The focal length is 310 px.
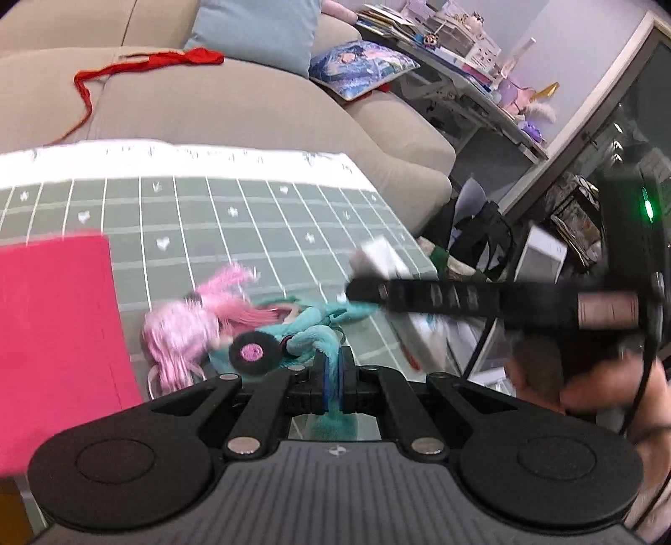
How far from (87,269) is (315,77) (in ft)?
3.443

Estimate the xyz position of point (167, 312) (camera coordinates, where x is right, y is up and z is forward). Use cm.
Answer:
(-13.0, -2.5, 21.7)

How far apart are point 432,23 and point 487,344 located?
158.3cm

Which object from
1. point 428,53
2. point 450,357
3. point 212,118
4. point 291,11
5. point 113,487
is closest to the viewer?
point 113,487

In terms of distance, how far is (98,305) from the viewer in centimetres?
11.4

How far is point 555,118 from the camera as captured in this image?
4.614ft

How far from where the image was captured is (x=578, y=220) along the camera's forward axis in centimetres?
139.0

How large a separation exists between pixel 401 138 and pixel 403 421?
896 millimetres

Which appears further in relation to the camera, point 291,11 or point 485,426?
point 291,11

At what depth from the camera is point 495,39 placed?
1316mm

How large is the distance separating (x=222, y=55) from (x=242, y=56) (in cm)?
12.6

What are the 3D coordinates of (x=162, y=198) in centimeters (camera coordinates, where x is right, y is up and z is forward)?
(-20.5, 9.5, 31.9)

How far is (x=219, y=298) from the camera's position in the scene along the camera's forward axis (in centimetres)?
25.9

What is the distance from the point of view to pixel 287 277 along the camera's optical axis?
340mm

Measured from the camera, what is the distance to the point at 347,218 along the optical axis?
0.468 meters

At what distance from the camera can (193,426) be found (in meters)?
0.061

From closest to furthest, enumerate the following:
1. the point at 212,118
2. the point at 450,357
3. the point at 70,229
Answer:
the point at 70,229 < the point at 450,357 < the point at 212,118

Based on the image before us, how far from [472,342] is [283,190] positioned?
13.76 inches

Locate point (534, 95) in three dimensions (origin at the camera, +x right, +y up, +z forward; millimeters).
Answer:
(1255, 1171, 1433)

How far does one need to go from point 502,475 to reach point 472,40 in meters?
1.773

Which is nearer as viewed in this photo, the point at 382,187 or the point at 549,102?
the point at 382,187

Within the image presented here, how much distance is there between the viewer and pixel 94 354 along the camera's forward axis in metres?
0.101

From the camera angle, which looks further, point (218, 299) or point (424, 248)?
point (424, 248)
